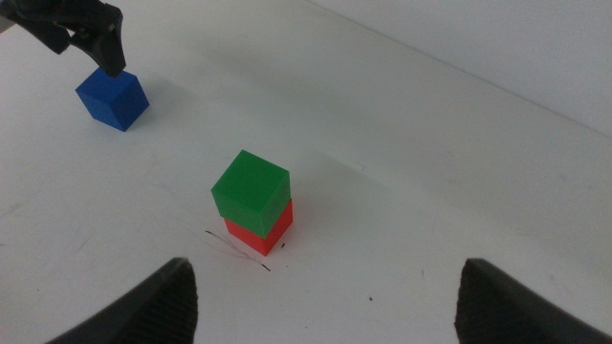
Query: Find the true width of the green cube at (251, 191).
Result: I'd say 6.6 centimetres.
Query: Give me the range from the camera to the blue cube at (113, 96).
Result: Roughly 51.0 centimetres.
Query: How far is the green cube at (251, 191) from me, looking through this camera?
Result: Looks like 38.0 centimetres.
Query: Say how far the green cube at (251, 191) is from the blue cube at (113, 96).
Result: That's roughly 24.4 centimetres.
